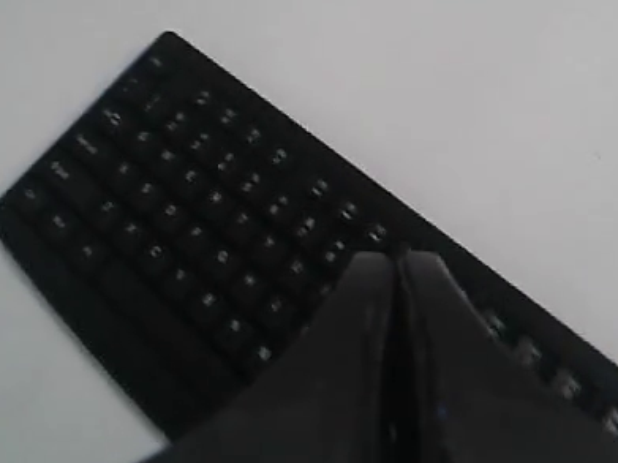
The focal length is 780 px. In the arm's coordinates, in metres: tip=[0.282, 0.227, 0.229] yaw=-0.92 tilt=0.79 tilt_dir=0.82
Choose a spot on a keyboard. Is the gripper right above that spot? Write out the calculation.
Keyboard: pixel (196, 236)
Spot straight below the gripper: (469, 437)
Gap right in the image ≈ -0.130 m
Gap up in the image ≈ 0.092 m
Image right, in the arm's axes = (cos(yaw), sin(yaw)) = (cos(-0.92), sin(-0.92)) = (0.606, -0.796)
Image up, in the arm's axes = (-sin(yaw), cos(yaw)) = (0.796, 0.606)
Move = gap right × image right + gap up × image up = -0.130 × (0.606, -0.796) + 0.092 × (0.796, 0.606) = (-0.006, 0.159) m
New position = tip + move = (0.282, 0.227) + (-0.006, 0.159) = (0.276, 0.386) m
Distance to move = √((-0.006)² + 0.159²) = 0.159 m
Lined up (within 0.02 m)? 0.159 ≥ 0.02, so no
